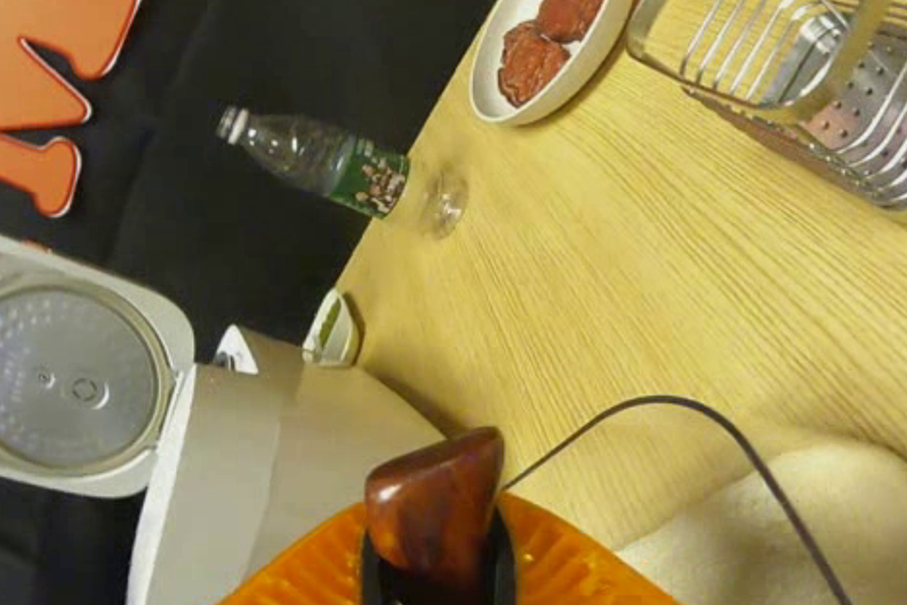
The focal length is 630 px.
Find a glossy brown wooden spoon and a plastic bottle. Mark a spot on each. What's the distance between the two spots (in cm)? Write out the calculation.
Glossy brown wooden spoon: at (435, 503), depth: about 10.0 cm
Plastic bottle: at (328, 163), depth: about 47.0 cm
Offset across the image: about 13.2 cm
Depth offset = 47.0 - 10.0 = 37.0 cm
Straight-line distance = sqrt(offset across the image^2 + depth offset^2) = sqrt(13.2^2 + 37.0^2) = 39.3 cm
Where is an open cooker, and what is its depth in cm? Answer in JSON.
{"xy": [241, 479], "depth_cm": 24.2}
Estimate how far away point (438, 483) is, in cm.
10.2
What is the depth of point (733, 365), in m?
0.232
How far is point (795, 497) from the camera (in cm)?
16.1
